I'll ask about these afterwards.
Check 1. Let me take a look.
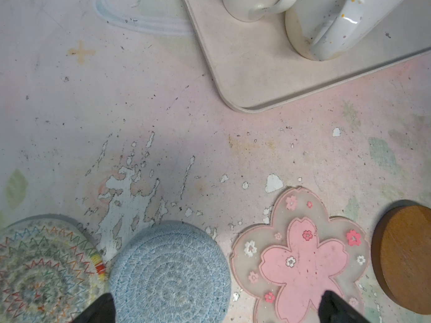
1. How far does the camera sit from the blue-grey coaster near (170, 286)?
0.183 m
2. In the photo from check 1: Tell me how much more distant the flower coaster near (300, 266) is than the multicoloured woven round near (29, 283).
0.044 m
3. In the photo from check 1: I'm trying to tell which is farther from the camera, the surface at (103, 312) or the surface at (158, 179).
the surface at (158, 179)
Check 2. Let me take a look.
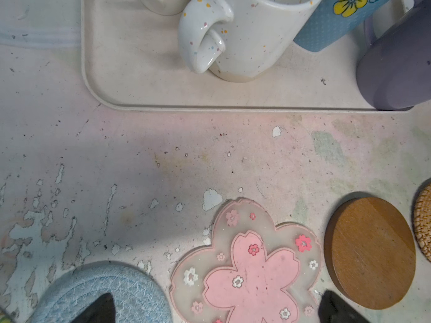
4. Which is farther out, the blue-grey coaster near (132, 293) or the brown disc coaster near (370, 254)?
the brown disc coaster
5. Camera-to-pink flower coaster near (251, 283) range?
0.196 m
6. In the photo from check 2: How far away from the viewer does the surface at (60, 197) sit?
0.179 m
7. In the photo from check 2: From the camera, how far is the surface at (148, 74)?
0.212 m
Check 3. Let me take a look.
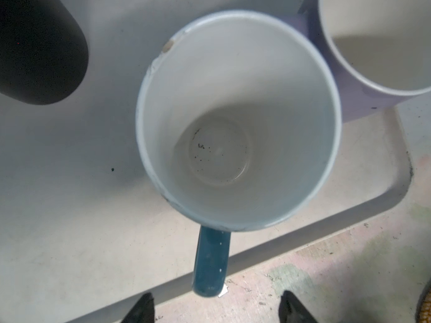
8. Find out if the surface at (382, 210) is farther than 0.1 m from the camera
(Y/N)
Y
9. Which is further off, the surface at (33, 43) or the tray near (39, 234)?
the tray near (39, 234)
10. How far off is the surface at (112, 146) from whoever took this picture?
0.180 m
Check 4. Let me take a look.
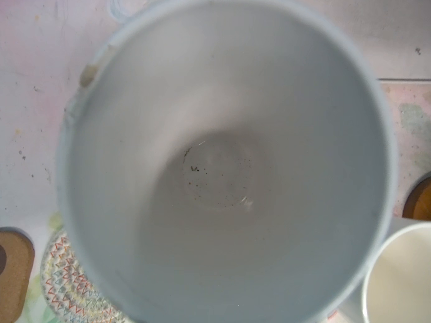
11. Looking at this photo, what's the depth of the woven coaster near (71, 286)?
0.199 m
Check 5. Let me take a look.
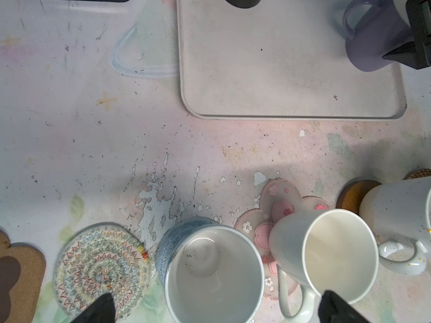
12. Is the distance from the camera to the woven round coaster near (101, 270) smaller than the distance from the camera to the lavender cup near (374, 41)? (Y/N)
Y
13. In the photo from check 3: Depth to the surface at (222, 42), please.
0.089 m
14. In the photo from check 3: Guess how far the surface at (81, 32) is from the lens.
0.177 m
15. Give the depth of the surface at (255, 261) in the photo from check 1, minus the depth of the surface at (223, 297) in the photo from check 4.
0.129 m
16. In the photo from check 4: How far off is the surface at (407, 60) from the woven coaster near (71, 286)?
0.427 m
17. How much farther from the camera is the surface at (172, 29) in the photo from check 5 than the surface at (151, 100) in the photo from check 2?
0.112 m
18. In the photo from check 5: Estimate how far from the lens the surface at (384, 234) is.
0.262 m
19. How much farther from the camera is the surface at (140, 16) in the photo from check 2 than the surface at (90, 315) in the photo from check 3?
0.052 m
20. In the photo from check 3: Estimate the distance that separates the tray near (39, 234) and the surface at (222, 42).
0.198 m
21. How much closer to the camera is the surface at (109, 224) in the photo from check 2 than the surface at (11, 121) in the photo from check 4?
0.035 m
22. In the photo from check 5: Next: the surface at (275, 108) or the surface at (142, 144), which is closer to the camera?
the surface at (142, 144)
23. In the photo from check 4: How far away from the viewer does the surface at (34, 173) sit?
0.213 m
